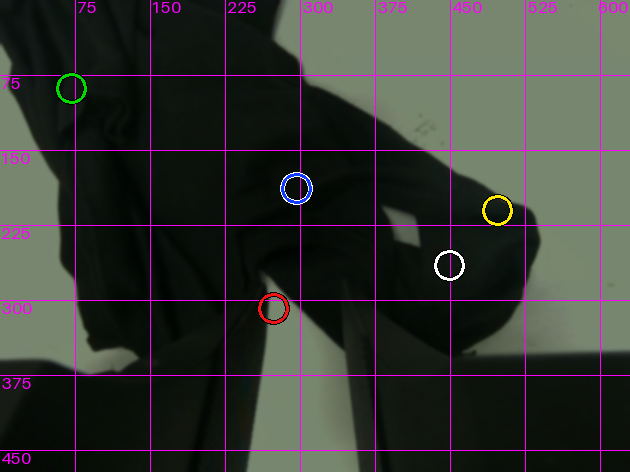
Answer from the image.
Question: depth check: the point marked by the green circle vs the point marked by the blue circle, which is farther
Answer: I'd go with the point marked by the green circle.

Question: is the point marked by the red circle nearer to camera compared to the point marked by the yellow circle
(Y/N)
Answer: N

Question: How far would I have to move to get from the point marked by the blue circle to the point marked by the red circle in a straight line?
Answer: Around 7.1 cm, point to point.

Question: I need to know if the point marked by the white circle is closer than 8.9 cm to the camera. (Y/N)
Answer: N

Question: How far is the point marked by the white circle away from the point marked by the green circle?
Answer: approx 25.5 cm

